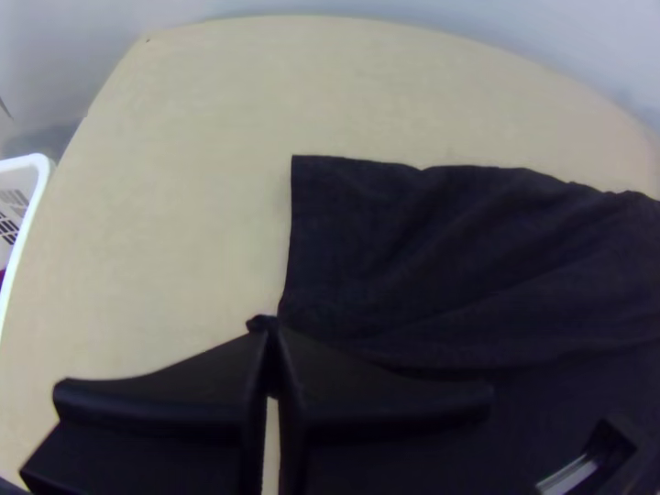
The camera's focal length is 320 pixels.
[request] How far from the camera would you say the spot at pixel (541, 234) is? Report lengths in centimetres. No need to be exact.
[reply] Its depth is about 20 cm.
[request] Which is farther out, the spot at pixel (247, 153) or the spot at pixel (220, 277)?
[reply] The spot at pixel (247, 153) lies farther out.
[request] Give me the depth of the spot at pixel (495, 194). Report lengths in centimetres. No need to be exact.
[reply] I'd estimate 21 cm.
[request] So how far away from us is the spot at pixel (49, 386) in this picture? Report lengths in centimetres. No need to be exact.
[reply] Somewhere near 14 cm.
